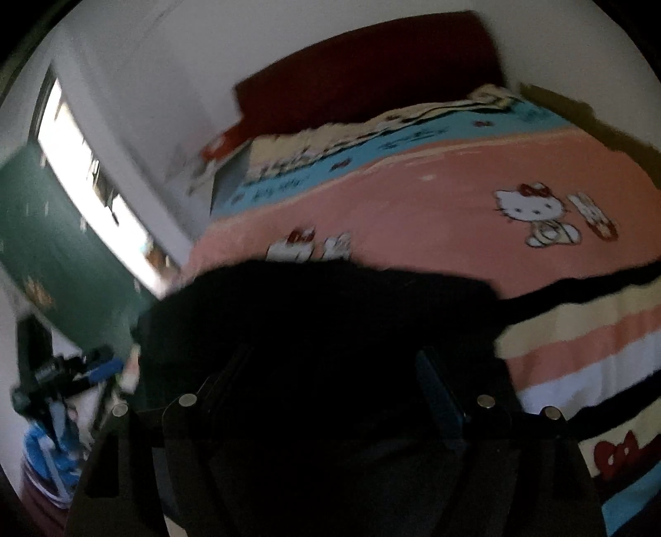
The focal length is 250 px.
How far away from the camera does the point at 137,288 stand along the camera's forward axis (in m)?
1.65

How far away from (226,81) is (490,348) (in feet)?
5.79

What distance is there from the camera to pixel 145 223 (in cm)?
109.2

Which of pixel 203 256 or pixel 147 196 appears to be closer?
pixel 203 256

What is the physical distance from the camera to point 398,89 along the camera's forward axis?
3.179 feet

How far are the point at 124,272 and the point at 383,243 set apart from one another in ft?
6.92

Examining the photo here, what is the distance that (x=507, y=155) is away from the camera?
505 millimetres

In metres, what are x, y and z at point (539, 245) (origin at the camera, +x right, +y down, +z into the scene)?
(0.322, -0.057, 0.306)

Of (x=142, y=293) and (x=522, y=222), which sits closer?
(x=522, y=222)

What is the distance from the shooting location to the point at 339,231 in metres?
0.54

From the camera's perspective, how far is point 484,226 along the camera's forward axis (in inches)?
15.29

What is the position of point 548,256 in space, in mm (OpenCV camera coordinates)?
(322, -39, 287)

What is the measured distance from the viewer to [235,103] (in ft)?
3.92

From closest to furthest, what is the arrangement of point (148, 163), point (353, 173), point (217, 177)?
1. point (353, 173)
2. point (148, 163)
3. point (217, 177)

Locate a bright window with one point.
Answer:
(83,165)

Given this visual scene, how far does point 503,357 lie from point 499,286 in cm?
11.2

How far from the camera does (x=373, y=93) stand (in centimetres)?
100.6

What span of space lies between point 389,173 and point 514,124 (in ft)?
1.77
